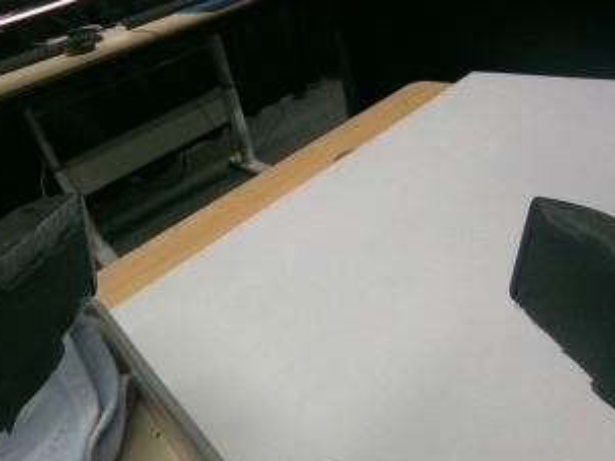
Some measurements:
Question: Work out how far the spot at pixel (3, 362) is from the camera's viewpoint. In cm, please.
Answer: 6.1

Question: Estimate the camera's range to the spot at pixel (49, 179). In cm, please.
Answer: 151.1

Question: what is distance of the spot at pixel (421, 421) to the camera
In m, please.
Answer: 0.248

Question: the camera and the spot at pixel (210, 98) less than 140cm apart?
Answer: no

